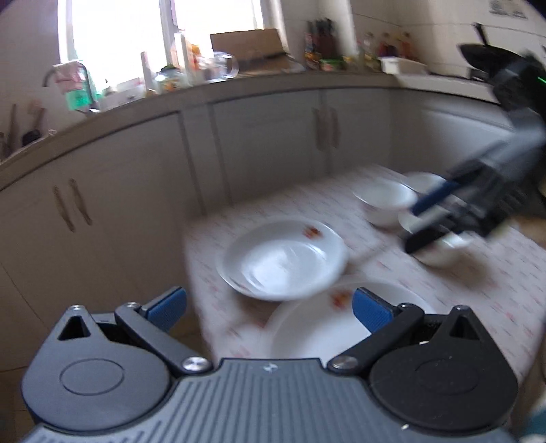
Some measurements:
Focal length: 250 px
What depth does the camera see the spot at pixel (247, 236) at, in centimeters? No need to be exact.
42 cm

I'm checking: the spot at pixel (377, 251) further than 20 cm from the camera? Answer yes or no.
yes

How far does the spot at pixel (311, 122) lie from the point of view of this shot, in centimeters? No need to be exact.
78 cm

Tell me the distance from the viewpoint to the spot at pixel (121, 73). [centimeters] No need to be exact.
85 cm

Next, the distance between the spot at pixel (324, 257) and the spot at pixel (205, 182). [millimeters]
466 mm

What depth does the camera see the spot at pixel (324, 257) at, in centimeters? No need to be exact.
38 cm

